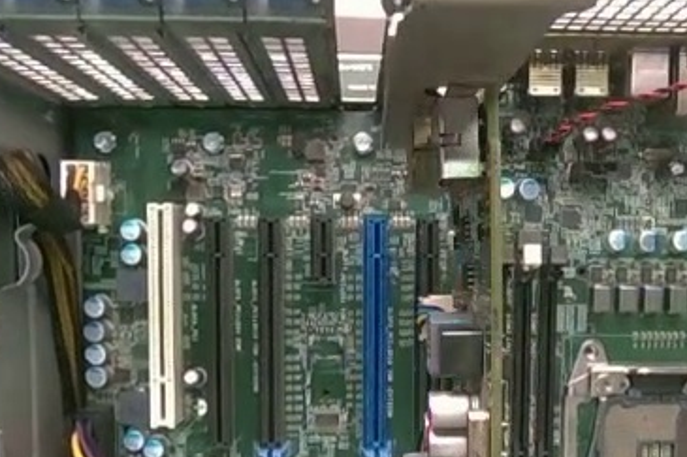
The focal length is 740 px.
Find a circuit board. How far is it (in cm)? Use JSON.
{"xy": [303, 251], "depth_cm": 29.5}
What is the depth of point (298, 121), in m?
0.292
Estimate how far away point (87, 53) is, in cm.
21.3
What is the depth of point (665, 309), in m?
0.299
